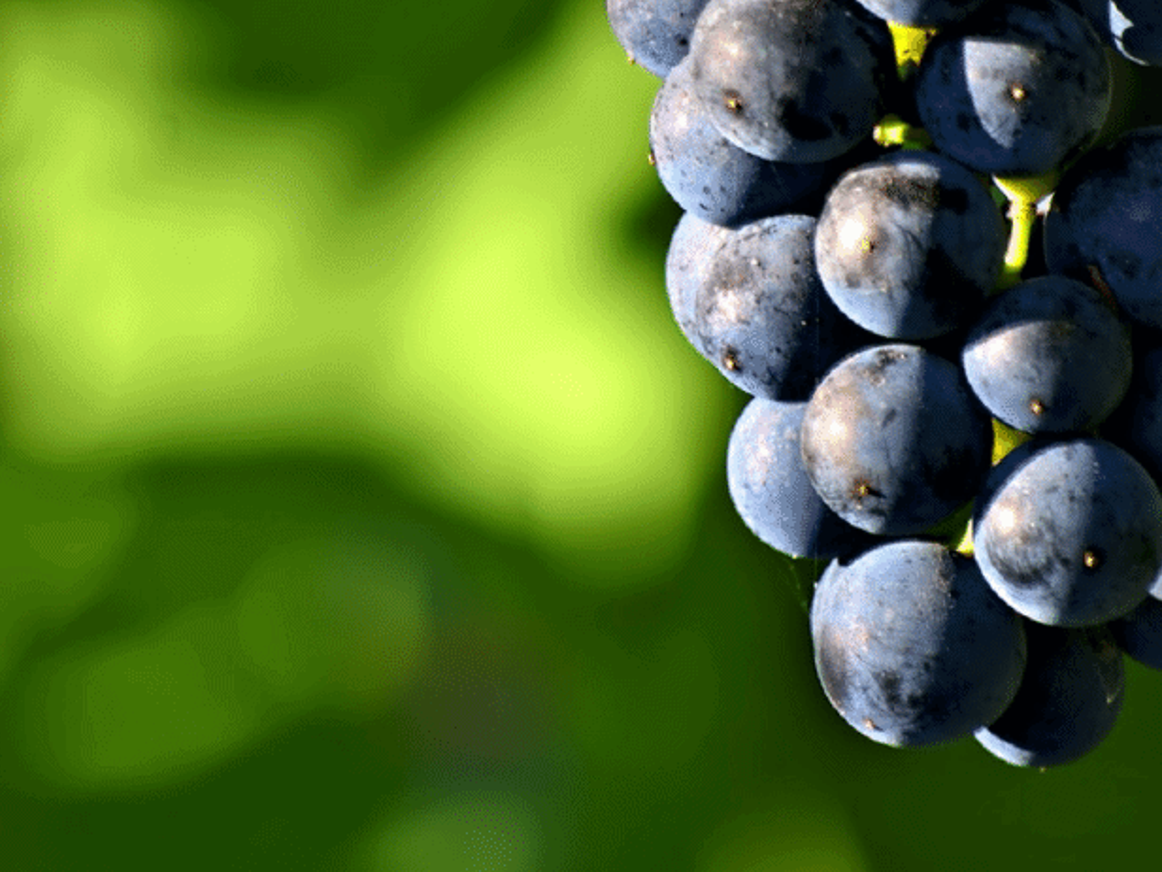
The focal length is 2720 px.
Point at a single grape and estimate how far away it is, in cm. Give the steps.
Location: (915, 644)
Edges: (821, 580), (1006, 706)
Size in pixels = sqrt((1006 - 821)^2 + (706 - 580)^2) = 224 px
True size: about 1.5 cm
Distance from the camera = focal length * true size / size in pixels = 2720 * 1.5 / 224 = 18.2 cm
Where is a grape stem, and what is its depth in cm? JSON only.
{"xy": [1021, 218], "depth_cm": 18.8}
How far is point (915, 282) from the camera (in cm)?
17.6
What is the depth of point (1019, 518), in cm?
17.8
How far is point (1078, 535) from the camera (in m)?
0.175
